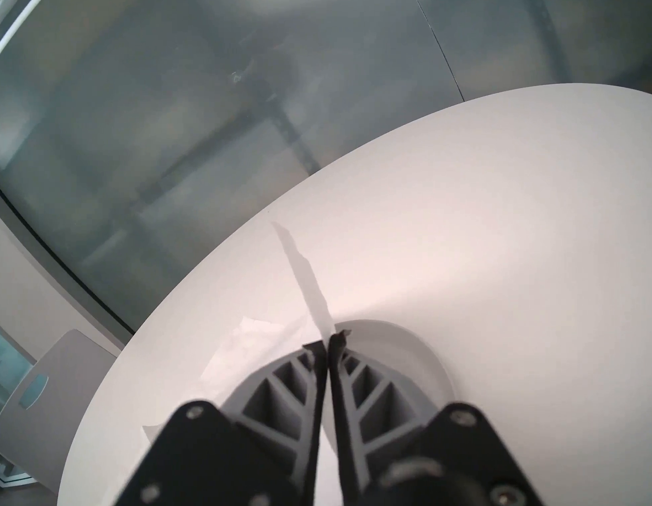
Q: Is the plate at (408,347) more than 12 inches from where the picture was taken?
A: No
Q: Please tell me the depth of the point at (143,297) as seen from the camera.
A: I'd estimate 112.8 centimeters.
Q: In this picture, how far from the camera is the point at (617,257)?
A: Depth: 17.6 centimeters.
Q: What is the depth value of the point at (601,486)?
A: It's roughly 10.0 centimeters from the lens.
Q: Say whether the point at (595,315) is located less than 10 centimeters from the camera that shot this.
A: No
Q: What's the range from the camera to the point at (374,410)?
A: Maybe 8.6 centimeters.
